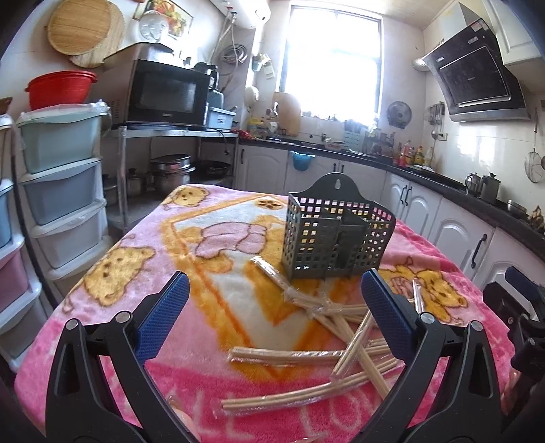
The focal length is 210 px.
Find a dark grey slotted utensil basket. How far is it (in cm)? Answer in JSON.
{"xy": [337, 239], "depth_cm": 30.3}
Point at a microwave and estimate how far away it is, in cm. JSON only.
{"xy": [167, 92], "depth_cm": 66.2}
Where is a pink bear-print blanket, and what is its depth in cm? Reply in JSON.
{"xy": [102, 307], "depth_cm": 18.5}
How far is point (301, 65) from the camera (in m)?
1.90
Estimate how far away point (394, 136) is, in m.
1.81
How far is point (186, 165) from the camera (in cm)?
99.9
